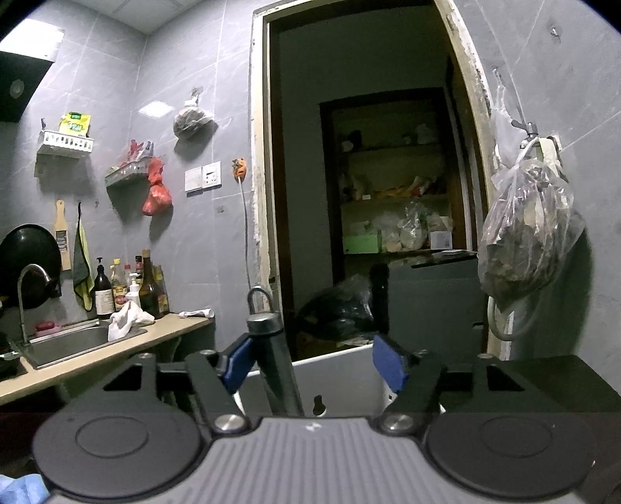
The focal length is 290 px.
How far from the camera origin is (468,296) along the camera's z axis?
1.024 metres

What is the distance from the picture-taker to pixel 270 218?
0.915 m

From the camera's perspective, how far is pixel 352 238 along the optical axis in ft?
6.427

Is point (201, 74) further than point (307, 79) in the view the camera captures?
No

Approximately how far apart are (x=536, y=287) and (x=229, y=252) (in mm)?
874

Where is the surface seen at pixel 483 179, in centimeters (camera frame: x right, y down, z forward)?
(49.6, -26.2, 70.7)

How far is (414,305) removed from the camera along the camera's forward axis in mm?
1094

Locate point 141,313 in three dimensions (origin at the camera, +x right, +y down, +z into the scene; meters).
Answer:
(-0.609, 0.159, 0.877)

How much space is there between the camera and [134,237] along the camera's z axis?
3.656 ft

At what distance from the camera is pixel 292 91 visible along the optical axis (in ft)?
6.458

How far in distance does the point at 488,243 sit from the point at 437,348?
77.4cm

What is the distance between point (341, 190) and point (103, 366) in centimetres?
183.2

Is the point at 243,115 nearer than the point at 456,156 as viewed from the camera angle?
Yes

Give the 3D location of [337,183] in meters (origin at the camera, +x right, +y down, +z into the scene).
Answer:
(0.173, -0.620, 2.028)

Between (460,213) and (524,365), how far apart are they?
1.536m

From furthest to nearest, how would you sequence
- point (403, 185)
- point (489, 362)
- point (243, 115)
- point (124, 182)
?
point (403, 185), point (124, 182), point (243, 115), point (489, 362)

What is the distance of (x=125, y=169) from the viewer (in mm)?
965

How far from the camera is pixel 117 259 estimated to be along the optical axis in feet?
3.285

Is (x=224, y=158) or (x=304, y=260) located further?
(x=304, y=260)

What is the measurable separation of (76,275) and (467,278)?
5.151 feet

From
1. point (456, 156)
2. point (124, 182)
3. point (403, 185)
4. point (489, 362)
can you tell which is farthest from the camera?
point (403, 185)

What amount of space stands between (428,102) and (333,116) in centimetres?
74.1

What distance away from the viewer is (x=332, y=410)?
7.89 inches
